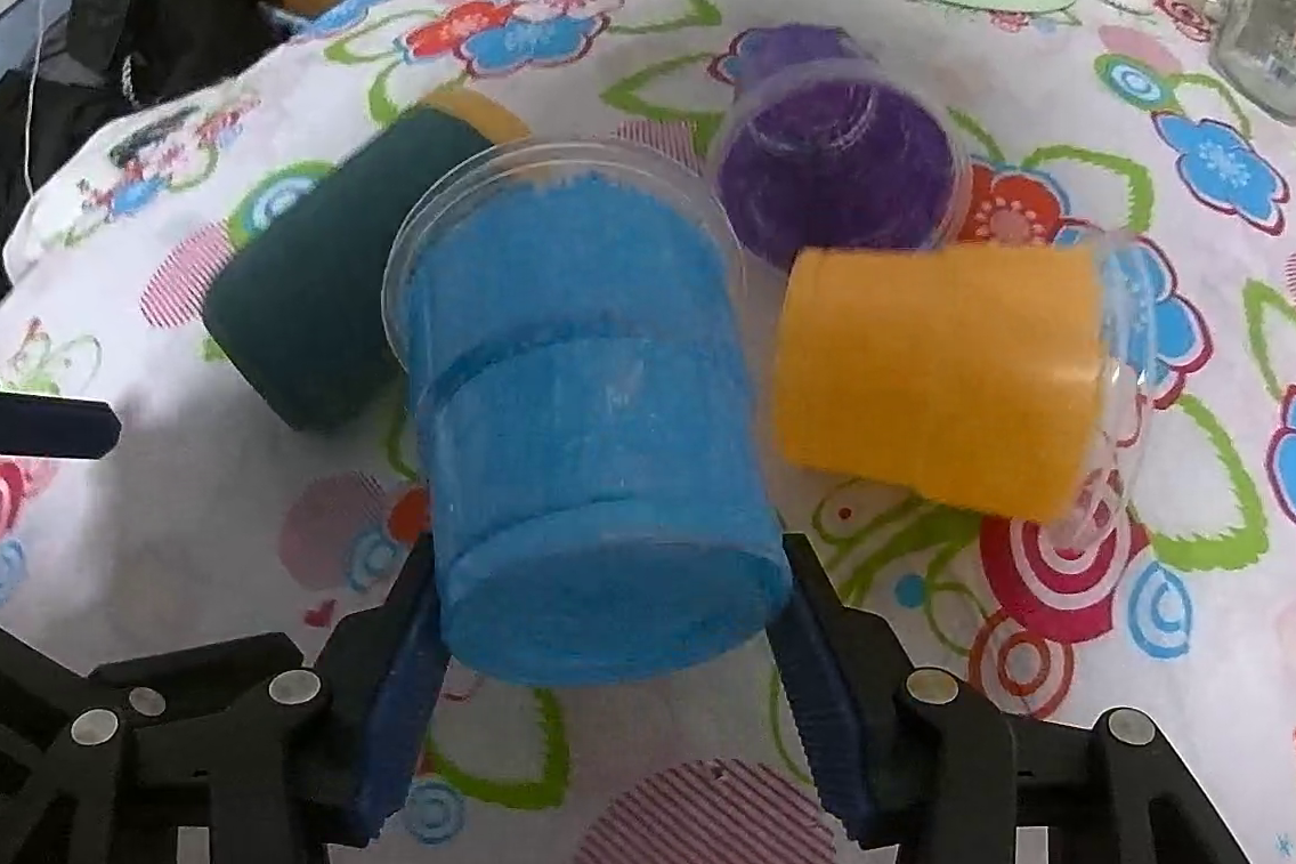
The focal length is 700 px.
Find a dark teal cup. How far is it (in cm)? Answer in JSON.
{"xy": [320, 300], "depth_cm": 18.1}
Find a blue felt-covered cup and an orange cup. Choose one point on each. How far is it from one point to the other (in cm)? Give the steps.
Blue felt-covered cup: pixel (582, 426), depth ≈ 9.3 cm
Orange cup: pixel (937, 369), depth ≈ 12.8 cm
Gap across the image ≈ 6.9 cm
Depth gap = 12.8 - 9.3 = 3.5 cm
Distance = sqrt(gap across the image^2 + depth gap^2) = sqrt(6.9^2 + 3.5^2) = 7.7 cm
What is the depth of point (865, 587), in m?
0.16
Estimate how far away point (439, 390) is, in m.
0.11
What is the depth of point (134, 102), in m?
0.74
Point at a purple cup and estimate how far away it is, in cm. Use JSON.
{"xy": [834, 163], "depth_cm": 19.4}
